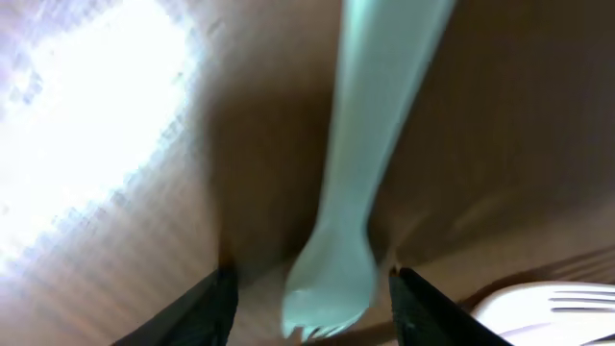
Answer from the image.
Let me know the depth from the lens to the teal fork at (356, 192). 7.9 centimeters.
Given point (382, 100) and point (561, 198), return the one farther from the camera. Point (561, 198) is deeper.
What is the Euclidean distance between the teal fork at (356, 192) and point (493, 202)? That's roughly 4.4 centimeters.
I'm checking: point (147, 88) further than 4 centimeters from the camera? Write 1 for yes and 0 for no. 1
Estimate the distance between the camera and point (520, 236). About 10.1 centimeters.
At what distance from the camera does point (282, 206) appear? That's 8.3 centimeters.
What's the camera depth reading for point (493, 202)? Close to 9.1 centimeters.
